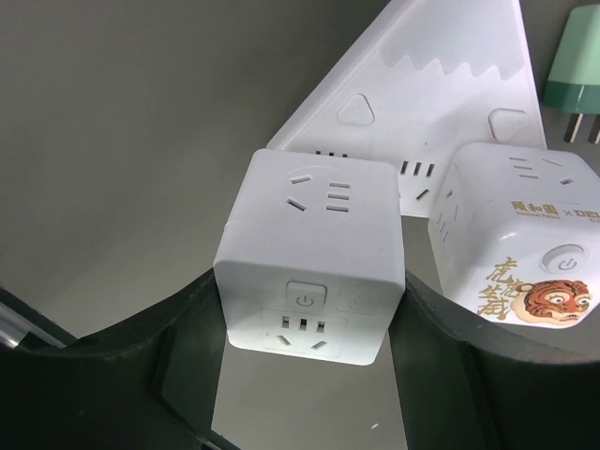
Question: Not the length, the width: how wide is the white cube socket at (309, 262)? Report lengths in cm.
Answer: approx. 5.9 centimeters

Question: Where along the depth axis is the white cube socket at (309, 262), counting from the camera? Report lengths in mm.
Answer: approx. 111 millimeters

